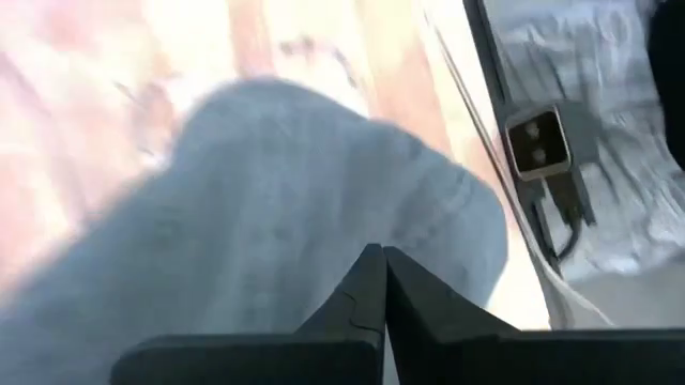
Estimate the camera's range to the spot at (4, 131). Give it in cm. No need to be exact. roughly 20 cm
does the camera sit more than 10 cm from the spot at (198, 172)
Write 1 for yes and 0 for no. 1
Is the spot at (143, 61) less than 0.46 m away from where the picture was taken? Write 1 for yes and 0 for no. 1
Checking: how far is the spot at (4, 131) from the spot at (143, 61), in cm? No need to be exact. roughly 9 cm
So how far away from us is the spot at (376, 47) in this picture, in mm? roughly 257 mm
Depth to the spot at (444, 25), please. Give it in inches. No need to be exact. roughly 11 in
